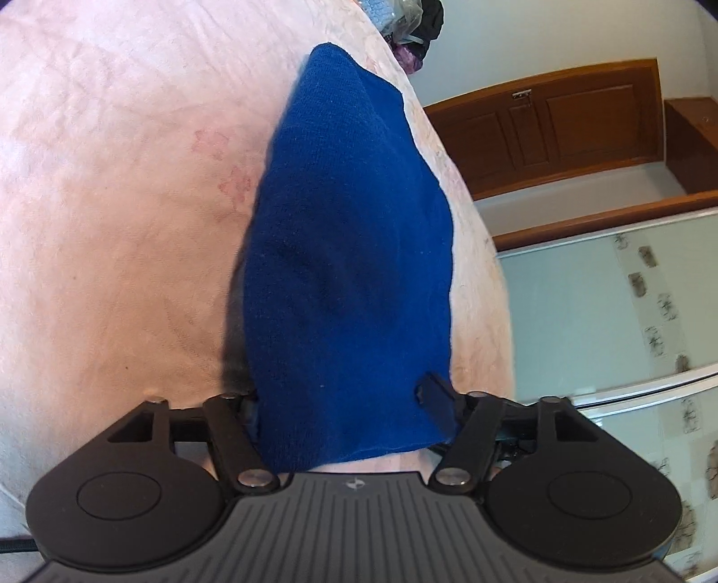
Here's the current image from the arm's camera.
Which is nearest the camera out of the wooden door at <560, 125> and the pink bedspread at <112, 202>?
The pink bedspread is in front.
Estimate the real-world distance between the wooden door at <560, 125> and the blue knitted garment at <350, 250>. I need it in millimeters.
2525 millimeters or so.
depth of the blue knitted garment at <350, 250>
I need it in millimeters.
The depth is 165 millimeters.
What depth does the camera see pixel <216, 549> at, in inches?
Maybe 1.5 inches.
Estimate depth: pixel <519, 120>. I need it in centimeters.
189.8 centimeters or so.
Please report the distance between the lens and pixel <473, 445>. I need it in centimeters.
7.1 centimeters.
